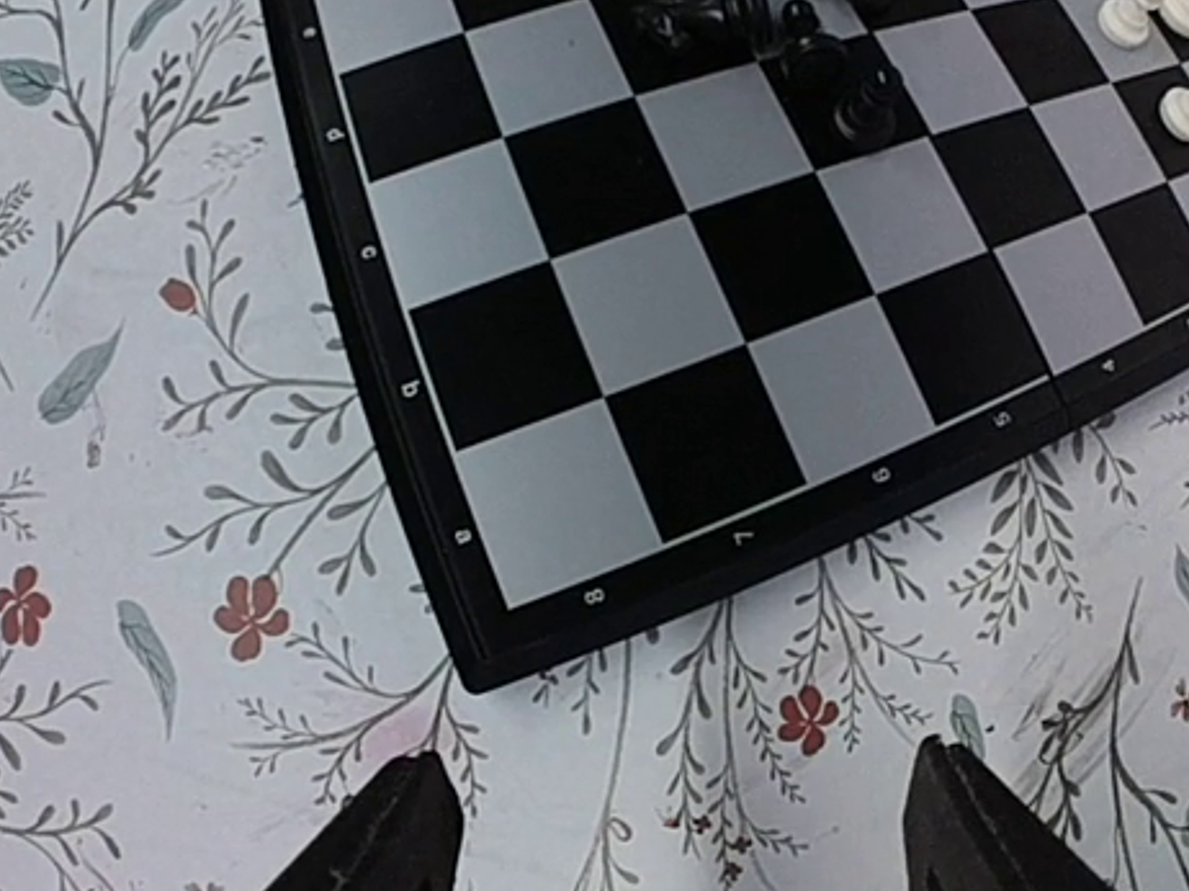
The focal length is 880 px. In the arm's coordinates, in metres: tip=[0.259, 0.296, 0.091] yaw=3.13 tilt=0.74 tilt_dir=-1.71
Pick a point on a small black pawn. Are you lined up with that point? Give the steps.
Small black pawn: at (863, 119)
Spot straight below the gripper: (631, 714)
Error right in the image ≈ 0.054 m
Error up in the image ≈ 0.129 m
Image right, in the arm's axes = (cos(yaw), sin(yaw)) = (cos(3.13), sin(3.13)) = (-1.000, 0.012)
Image up, in the arm's axes = (-sin(yaw), cos(yaw)) = (-0.012, -1.000)
Move = error right · image right + error up · image up = 0.054 · (-1.000, 0.012) + 0.129 · (-0.012, -1.000) = (-0.056, -0.128) m
Goal = tip + move = (0.259, 0.296) + (-0.056, -0.128) = (0.203, 0.168) m
Distance to move = √((-0.056)² + (-0.128)²) = 0.140 m
Lined up (within 0.02 m)? 0.140 ≥ 0.02, so no
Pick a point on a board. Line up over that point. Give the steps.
Board: at (670, 346)
Spot straight below the gripper: (631, 714)
Error right in the image ≈ 0.008 m
Error up in the image ≈ 0.076 m
Image right, in the arm's axes = (cos(yaw), sin(yaw)) = (cos(3.13), sin(3.13)) = (-1.000, 0.012)
Image up, in the arm's axes = (-sin(yaw), cos(yaw)) = (-0.012, -1.000)
Move = error right · image right + error up · image up = 0.008 · (-1.000, 0.012) + 0.076 · (-0.012, -1.000) = (-0.009, -0.076) m
Goal = tip + move = (0.259, 0.296) + (-0.009, -0.076) = (0.250, 0.220) m
Distance to move = √((-0.009)² + (-0.076)²) = 0.077 m
Lined up already (within 0.02 m)? 0.077 ≥ 0.02, so no
